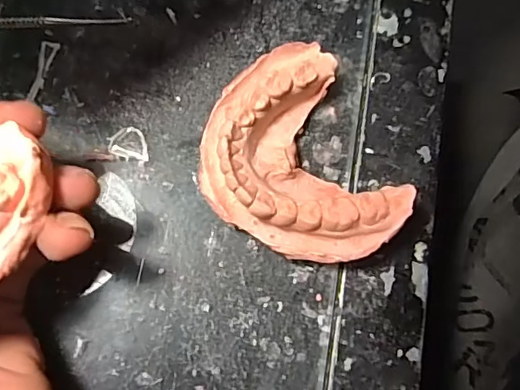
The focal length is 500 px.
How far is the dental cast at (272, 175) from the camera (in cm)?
18.0
